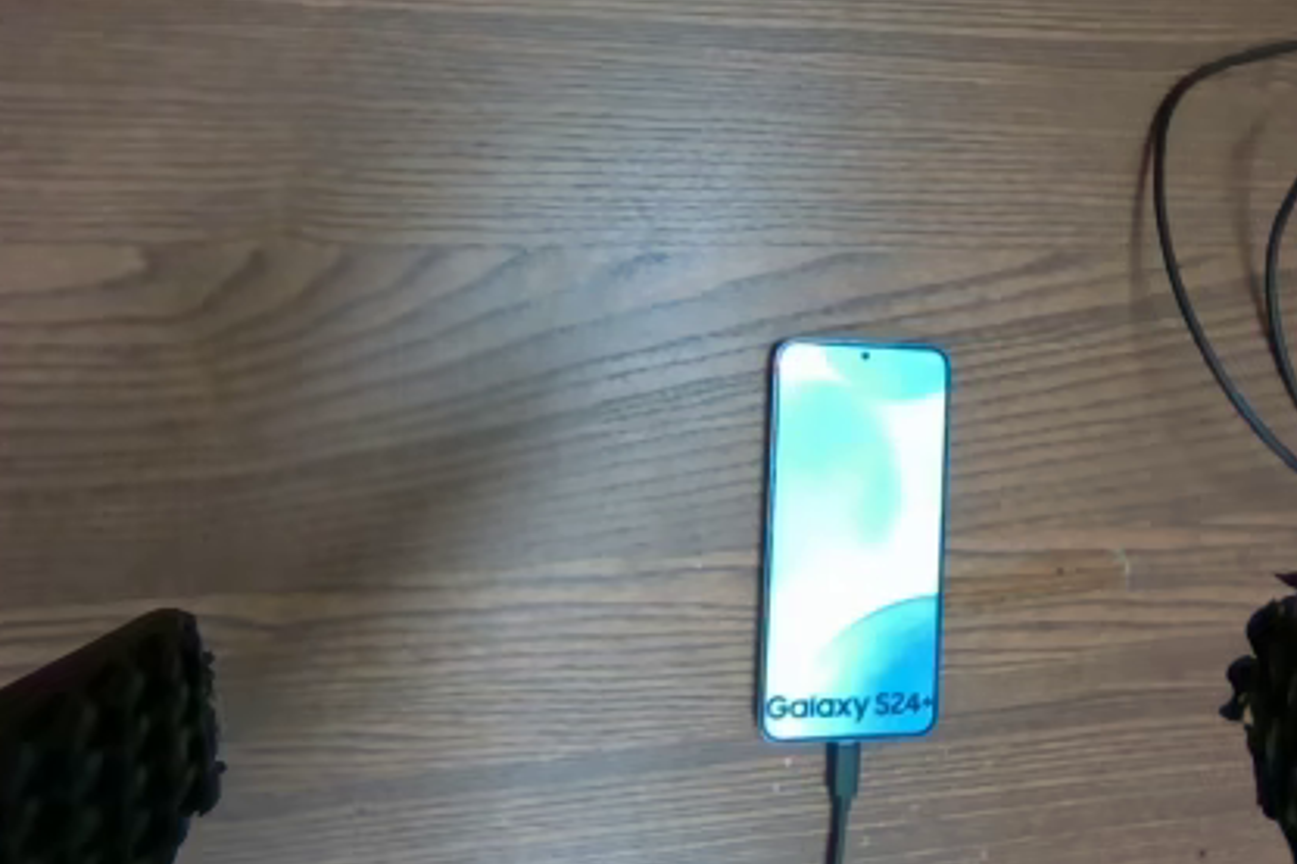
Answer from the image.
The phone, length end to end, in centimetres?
I'd guess 15.6 centimeters.
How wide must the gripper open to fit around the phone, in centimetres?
That'd be about 7.3 centimeters.
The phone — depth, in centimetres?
40.3 centimeters or so.
